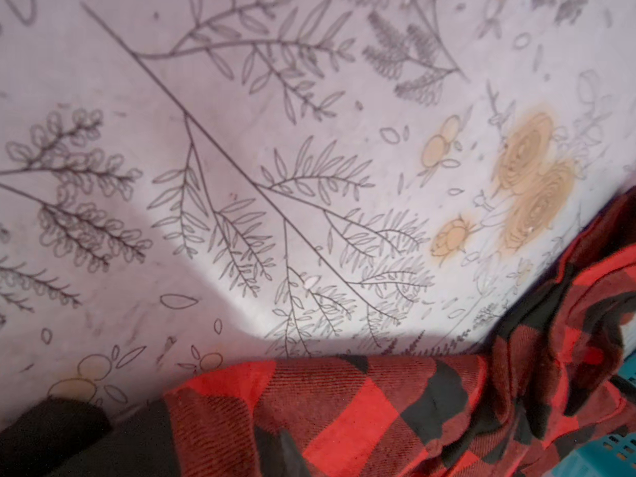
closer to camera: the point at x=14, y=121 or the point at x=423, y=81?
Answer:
point at x=14, y=121
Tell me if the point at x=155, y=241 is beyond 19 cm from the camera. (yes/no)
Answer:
no
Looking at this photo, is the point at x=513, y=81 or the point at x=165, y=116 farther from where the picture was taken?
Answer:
point at x=513, y=81
